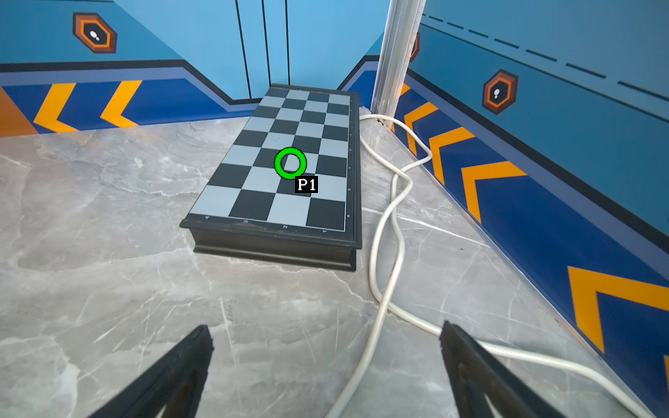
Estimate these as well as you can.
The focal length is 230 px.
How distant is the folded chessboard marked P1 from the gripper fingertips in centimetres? Measured from the fingertips, the folded chessboard marked P1 is 20.4 cm away.
